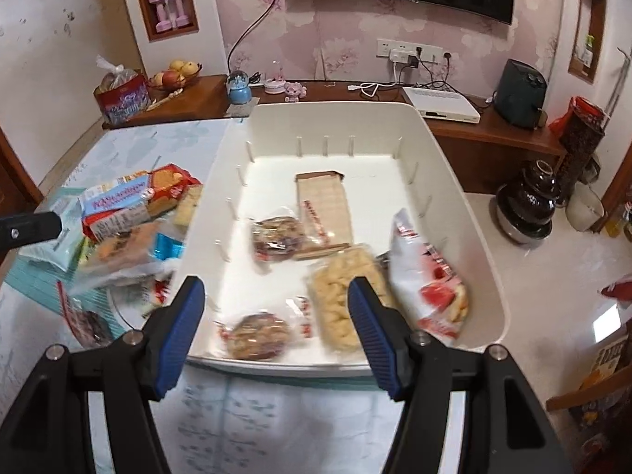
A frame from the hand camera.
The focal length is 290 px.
Give me the width of the flat wafer pack at <324, 208>, please.

5.7cm.

What is the Euclidean distance between the flat wafer pack at <324, 208> and the red-and-white chip bag at <430, 282>?

15.5cm.

Which one's further back, the red-and-white chip bag at <430, 282> or the flat wafer pack at <324, 208>?

The flat wafer pack.

